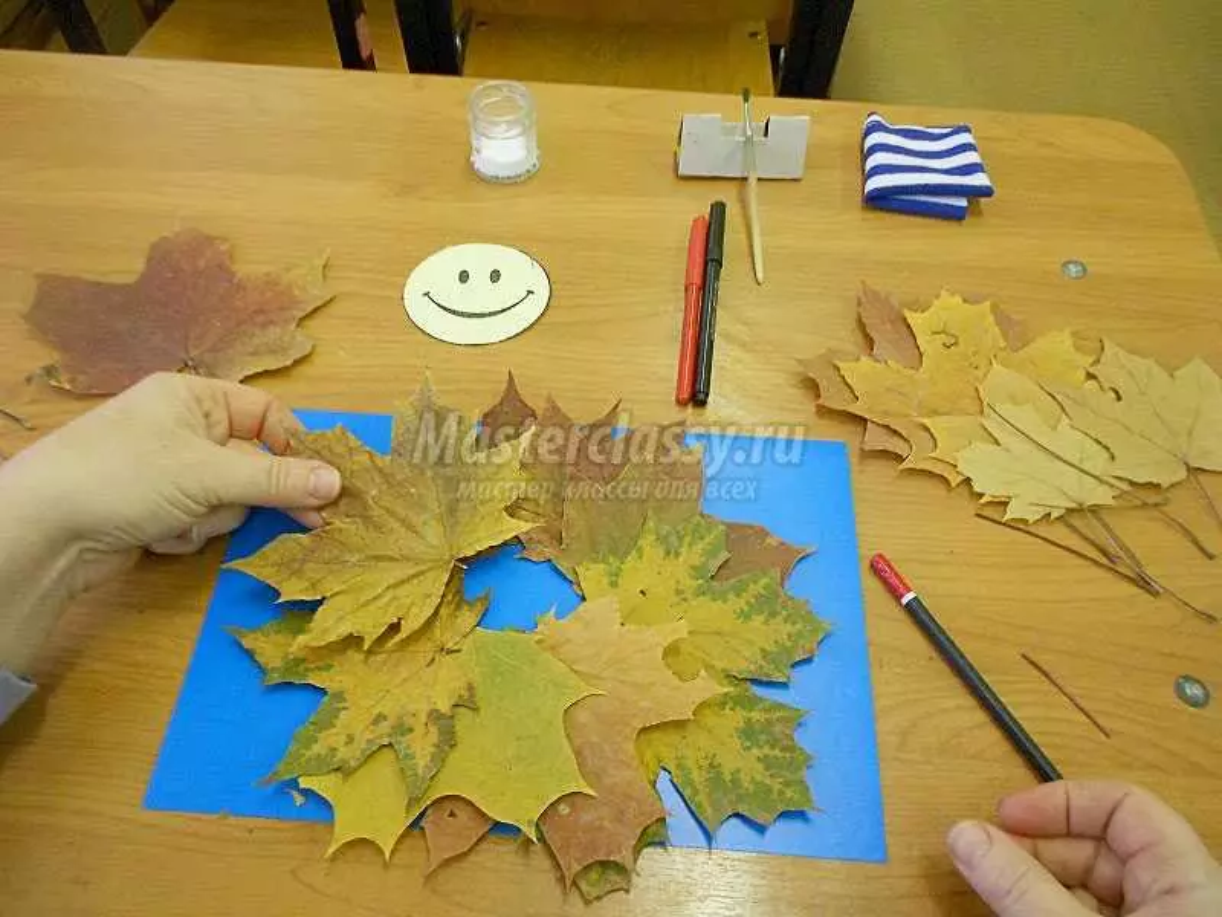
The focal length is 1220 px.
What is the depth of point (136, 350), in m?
0.66
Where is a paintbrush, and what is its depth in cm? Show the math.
Pixel: (752, 188)
Edges: (744, 87), (759, 283)
Apparent span = sqrt((759 - 744)^2 + (283 - 87)^2) = 197 px
Real span ≈ 11.7 cm
Distance = focal length * real span / apparent span = 1220 * 11.7 / 197 = 72.5 cm
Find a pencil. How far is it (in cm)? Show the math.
Pixel: (964, 670)
Edges: (872, 557), (1053, 780)
Apparent span = sqrt((1053 - 872)^2 + (780 - 557)^2) = 287 px
Real span ≈ 13.2 cm
Distance = focal length * real span / apparent span = 1220 * 13.2 / 287 = 56.1 cm
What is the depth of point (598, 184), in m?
0.75
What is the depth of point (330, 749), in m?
0.53
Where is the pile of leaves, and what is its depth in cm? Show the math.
Pixel: (541, 683)
Edges: (234, 564), (798, 711)
Apparent span = sqrt((798 - 234)^2 + (711 - 564)^2) = 583 px
Real span ≈ 26.5 cm
Distance = focal length * real span / apparent span = 1220 * 26.5 / 583 = 55.5 cm
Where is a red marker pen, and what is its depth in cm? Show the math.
Pixel: (691, 311)
Edges: (683, 404), (701, 214)
Apparent span = sqrt((701 - 683)^2 + (404 - 214)^2) = 191 px
Real span ≈ 10.7 cm
Distance = focal length * real span / apparent span = 1220 * 10.7 / 191 = 68.3 cm
